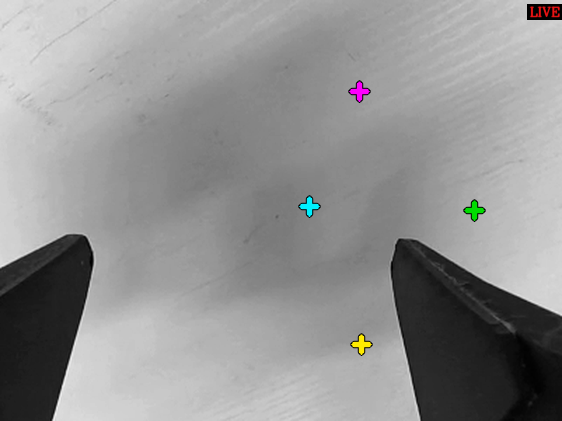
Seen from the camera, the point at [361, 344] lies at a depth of 216 millimeters.
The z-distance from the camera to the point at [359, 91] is 159 millimeters.
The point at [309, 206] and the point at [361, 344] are 68 millimeters apart.
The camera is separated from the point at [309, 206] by 180 millimeters.
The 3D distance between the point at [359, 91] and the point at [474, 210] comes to 59 millimeters.
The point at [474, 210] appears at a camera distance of 183 millimeters.
